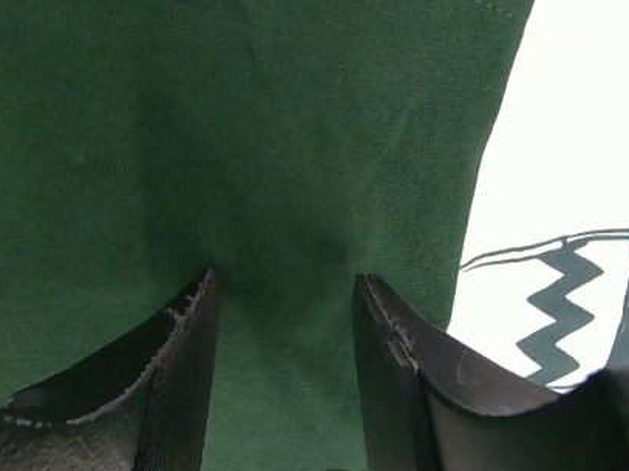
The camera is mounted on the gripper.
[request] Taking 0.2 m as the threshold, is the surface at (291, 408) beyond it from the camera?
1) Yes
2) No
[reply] 2
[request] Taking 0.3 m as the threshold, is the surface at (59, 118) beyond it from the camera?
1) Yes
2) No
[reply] 2
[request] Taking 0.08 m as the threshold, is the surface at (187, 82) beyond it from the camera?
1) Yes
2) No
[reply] 1
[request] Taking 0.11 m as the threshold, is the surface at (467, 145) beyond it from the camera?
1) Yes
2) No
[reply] 1
